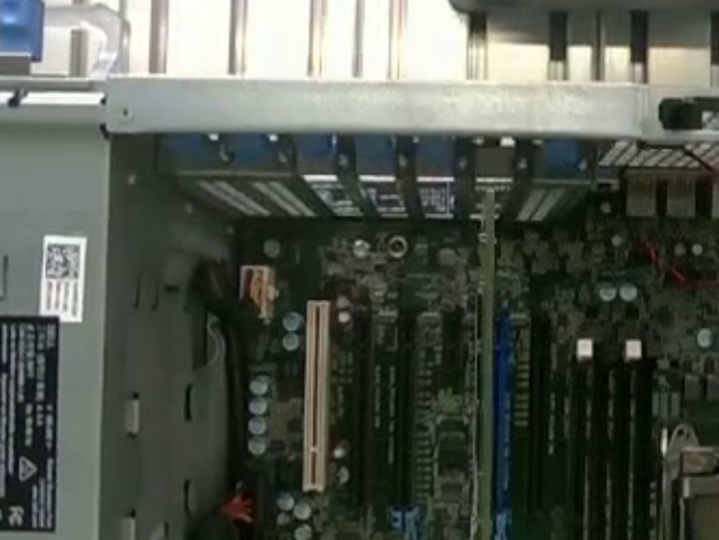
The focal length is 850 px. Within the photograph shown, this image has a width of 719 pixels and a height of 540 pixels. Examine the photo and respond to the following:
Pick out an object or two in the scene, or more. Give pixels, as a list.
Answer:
- ram [489, 422]

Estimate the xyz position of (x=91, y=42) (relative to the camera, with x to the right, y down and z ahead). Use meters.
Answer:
(-0.089, -0.076, 0.300)

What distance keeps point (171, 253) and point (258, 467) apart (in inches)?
4.82

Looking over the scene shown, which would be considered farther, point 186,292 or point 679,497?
point 679,497

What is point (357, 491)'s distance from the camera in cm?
38.6

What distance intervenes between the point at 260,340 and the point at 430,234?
0.094 m

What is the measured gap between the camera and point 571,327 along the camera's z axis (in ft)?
1.275

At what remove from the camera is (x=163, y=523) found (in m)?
0.314

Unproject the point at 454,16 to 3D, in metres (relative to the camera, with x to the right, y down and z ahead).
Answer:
(0.047, -0.125, 0.426)

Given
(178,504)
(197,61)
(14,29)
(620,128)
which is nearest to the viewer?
(620,128)

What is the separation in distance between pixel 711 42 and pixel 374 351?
22.6 cm

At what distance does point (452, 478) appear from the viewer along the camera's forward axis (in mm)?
389

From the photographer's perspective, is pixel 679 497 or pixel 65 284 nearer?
pixel 65 284

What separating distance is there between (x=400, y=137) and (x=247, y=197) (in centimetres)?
8.7

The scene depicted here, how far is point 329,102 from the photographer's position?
0.254 meters

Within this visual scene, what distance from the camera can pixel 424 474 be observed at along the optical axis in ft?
1.280

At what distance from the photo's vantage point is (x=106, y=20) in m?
0.300

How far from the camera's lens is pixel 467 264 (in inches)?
15.62
